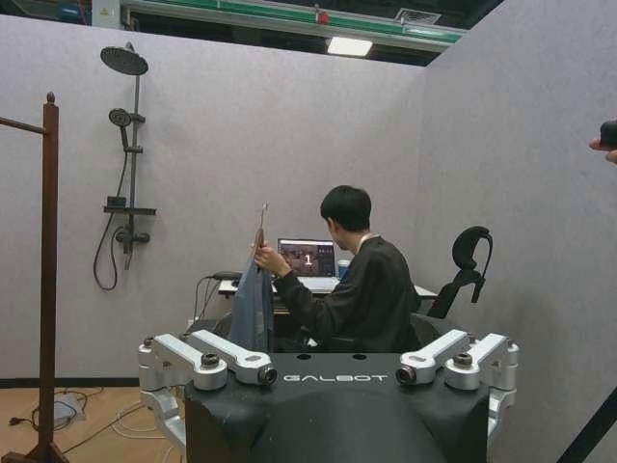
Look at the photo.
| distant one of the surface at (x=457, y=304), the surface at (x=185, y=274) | surface at (x=185, y=274) |
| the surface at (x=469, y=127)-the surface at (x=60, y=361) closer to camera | surface at (x=469, y=127) |
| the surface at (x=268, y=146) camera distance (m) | 2.42 |
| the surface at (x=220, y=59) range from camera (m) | 2.35 |
